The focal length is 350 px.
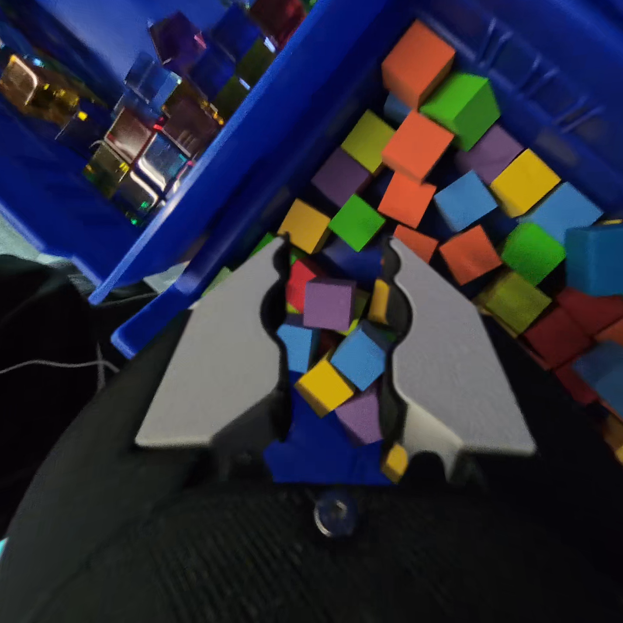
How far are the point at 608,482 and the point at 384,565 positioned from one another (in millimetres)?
40

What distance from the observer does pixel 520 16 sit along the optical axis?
110 mm

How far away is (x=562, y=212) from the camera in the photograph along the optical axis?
17.1 cm

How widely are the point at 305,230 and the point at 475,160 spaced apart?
0.343 ft

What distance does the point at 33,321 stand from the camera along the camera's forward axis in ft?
1.394

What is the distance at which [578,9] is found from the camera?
96 mm

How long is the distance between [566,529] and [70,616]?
6.5cm

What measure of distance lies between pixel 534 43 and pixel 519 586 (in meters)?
0.164

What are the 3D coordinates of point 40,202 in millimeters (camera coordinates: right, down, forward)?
(-134, -57, 182)

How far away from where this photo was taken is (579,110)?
0.414 feet

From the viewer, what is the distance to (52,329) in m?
0.436

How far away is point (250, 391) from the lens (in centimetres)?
7.5

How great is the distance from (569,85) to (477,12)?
4.7cm

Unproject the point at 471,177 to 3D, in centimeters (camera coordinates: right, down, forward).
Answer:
(8.9, -7.5, 17.9)

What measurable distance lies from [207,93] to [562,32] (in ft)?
0.611

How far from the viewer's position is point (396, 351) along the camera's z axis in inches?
3.21

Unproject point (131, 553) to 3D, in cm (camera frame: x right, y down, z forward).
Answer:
(-2.3, 3.1, 5.2)

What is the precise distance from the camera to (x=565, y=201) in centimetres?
17.0
